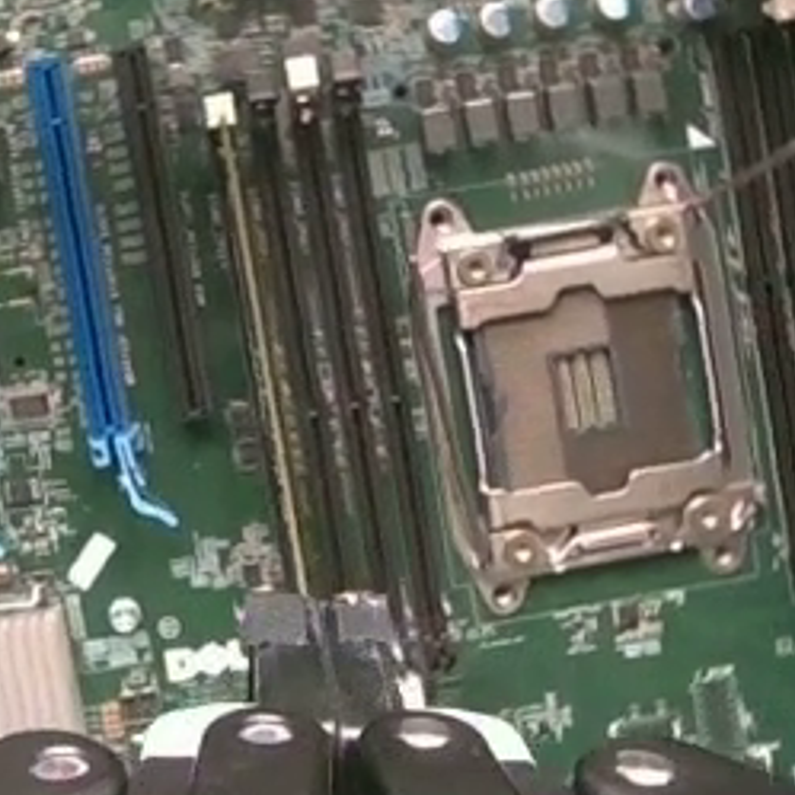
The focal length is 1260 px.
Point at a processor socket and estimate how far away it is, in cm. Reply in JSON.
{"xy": [576, 349], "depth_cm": 30.7}
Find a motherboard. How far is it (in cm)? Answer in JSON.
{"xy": [407, 221], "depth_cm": 30.8}
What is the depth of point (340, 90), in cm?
29.8
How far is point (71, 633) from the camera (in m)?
0.31
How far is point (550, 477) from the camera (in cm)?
30.7
